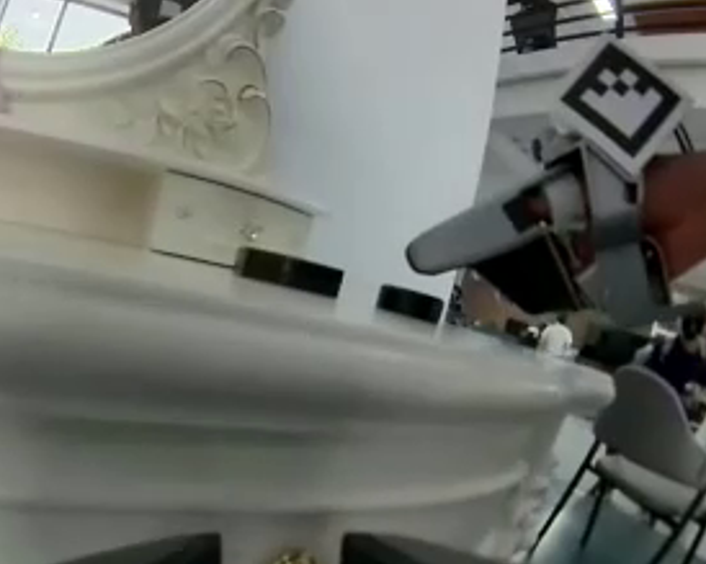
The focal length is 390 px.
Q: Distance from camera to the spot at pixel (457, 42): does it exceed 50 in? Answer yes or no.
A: No.
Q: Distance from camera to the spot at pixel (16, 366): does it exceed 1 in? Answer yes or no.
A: Yes.
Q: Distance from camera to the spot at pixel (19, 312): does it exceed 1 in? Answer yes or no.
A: Yes.
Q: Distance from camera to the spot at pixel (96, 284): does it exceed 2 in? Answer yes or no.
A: Yes.
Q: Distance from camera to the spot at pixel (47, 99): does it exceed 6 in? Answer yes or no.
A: Yes.
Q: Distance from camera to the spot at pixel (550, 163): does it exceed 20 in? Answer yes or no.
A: No.
